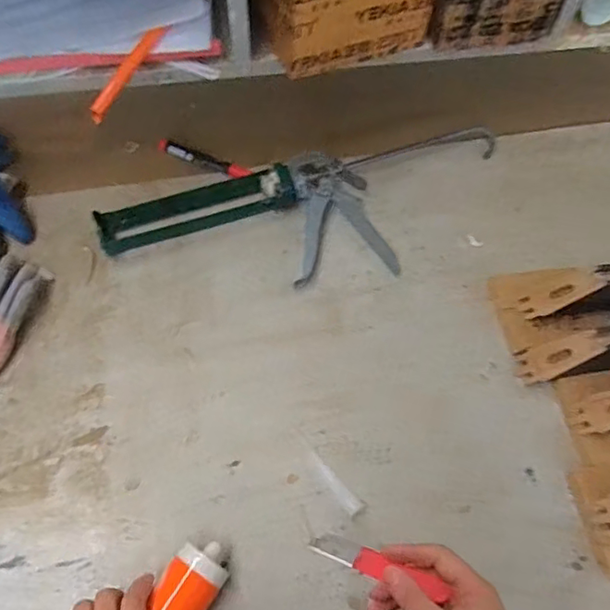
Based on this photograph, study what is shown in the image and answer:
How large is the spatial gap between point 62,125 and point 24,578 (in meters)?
0.566

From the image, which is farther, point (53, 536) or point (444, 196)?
point (444, 196)

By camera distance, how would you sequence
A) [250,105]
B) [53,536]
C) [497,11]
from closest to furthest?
[53,536], [497,11], [250,105]

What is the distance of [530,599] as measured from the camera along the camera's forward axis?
1.658 ft

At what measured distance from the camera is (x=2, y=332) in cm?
58.7

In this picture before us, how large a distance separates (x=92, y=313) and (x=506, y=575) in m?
0.508

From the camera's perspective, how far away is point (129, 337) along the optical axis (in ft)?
2.020

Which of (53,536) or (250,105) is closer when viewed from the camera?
(53,536)

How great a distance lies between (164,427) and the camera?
1.865 ft

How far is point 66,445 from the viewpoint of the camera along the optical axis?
55.9 cm

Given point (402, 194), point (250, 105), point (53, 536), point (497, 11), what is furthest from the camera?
point (250, 105)

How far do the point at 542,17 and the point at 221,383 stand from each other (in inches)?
20.86

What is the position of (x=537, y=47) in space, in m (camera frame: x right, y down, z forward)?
(0.270, -0.299, 0.640)

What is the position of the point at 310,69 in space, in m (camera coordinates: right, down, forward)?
(0.005, -0.248, 0.581)

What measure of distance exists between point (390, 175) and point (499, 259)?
0.590ft

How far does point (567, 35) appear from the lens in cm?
63.5

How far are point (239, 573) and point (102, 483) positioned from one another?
16.1 centimetres

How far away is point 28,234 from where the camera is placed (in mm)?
678

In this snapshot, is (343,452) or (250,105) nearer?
(343,452)

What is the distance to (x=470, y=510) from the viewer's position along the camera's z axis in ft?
1.788

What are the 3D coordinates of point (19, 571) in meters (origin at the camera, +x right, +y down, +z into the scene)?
(-0.261, 0.244, 0.504)

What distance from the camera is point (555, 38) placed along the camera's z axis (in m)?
0.632

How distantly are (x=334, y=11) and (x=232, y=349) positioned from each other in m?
0.360
